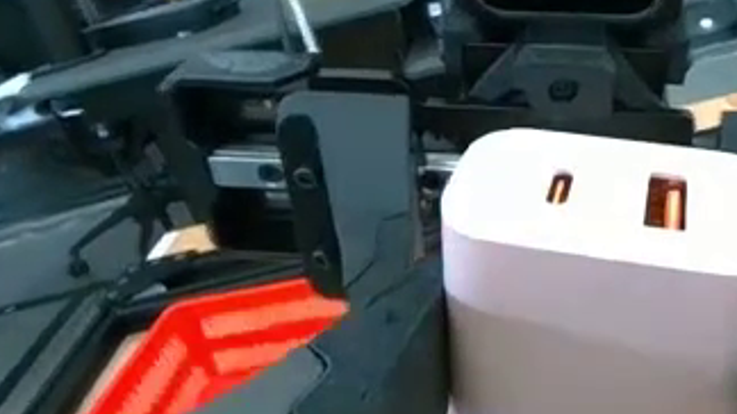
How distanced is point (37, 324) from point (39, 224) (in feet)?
3.057

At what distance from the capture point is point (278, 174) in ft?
0.631

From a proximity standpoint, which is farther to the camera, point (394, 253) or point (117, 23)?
point (117, 23)

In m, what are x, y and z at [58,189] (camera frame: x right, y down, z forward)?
(-1.301, -0.081, 3.449)

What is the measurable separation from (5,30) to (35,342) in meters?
1.021

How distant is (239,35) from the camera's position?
2.841 feet

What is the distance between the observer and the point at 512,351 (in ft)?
0.302

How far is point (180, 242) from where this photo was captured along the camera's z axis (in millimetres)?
716

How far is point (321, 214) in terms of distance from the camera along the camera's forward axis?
0.569 ft

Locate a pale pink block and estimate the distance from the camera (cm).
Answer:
[615,328], 8.4 cm

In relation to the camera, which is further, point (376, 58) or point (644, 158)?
point (376, 58)

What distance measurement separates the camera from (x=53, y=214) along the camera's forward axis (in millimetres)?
3503

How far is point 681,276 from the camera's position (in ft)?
0.253

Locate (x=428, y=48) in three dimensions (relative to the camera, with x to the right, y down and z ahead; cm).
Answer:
(6.9, -17.8, 82.6)

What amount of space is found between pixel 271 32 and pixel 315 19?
49 millimetres

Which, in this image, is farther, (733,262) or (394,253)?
(394,253)

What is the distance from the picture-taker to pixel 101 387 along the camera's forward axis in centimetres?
54.6

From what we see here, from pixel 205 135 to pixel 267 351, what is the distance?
32.0 centimetres
